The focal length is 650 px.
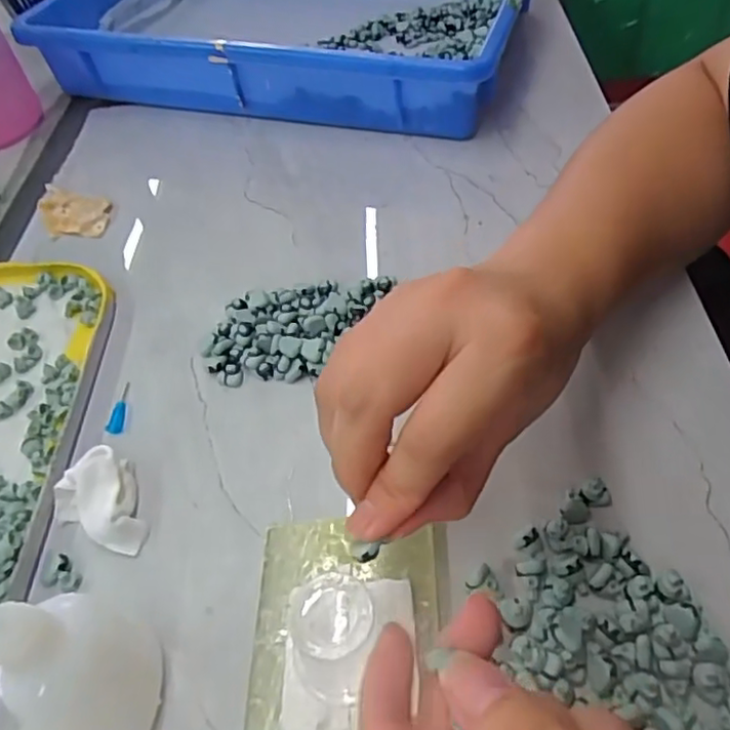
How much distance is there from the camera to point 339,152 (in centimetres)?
44.5

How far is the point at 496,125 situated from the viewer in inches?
17.43

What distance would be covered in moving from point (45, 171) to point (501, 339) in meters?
0.410

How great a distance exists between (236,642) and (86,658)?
62mm

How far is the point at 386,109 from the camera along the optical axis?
43.5 centimetres

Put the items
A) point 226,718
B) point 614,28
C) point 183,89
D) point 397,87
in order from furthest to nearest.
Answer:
point 614,28, point 183,89, point 397,87, point 226,718

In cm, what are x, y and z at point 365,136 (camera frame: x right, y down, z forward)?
(0.0, -16.4, 45.3)

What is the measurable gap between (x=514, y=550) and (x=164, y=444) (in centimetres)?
16.7

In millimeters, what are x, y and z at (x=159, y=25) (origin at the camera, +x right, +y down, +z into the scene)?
(-194, -322, 601)

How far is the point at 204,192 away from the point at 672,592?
361mm

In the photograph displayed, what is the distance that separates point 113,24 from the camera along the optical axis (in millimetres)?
551

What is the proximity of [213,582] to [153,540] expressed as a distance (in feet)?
0.112

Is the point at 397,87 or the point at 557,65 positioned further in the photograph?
the point at 557,65

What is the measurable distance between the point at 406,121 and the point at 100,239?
0.709 ft

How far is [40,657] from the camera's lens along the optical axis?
0.196 m

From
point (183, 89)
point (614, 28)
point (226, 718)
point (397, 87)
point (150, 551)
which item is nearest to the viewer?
point (226, 718)

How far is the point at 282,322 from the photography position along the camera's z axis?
1.120ft

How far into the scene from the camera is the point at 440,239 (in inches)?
15.01

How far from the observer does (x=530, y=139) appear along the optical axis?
1.408 ft

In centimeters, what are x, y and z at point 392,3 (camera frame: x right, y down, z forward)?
(2.6, -34.5, 58.8)

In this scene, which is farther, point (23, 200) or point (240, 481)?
point (23, 200)

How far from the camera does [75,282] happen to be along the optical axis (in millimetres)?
384

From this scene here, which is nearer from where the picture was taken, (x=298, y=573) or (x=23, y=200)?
(x=298, y=573)
